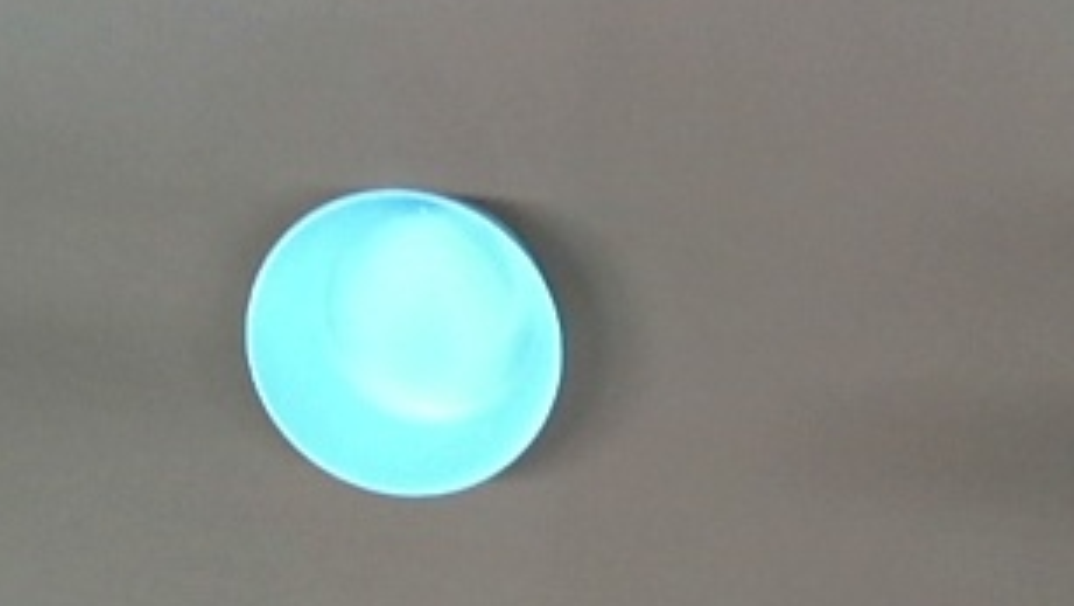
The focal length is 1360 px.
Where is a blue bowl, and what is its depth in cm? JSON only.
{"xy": [411, 345], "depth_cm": 54.6}
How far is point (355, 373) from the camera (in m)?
0.548
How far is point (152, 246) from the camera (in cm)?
54.3
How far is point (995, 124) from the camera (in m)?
0.514
